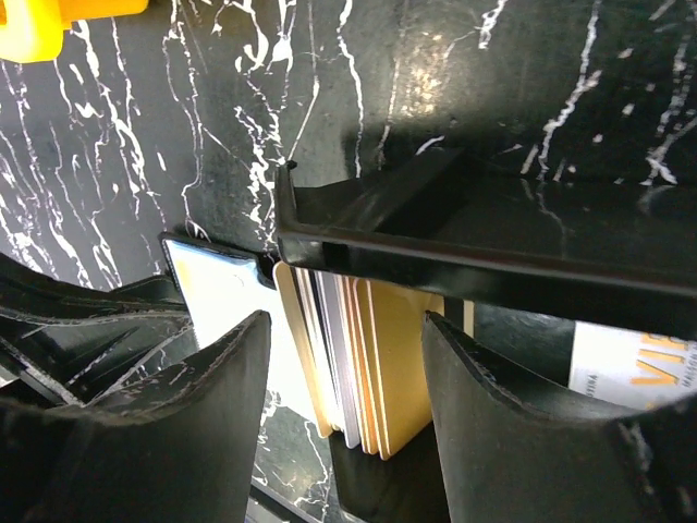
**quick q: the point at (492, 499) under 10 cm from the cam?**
Yep

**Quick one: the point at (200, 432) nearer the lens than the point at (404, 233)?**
Yep

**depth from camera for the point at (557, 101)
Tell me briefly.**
I'd say 12.8 cm.

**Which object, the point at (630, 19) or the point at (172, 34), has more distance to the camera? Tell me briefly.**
I'd go with the point at (172, 34).

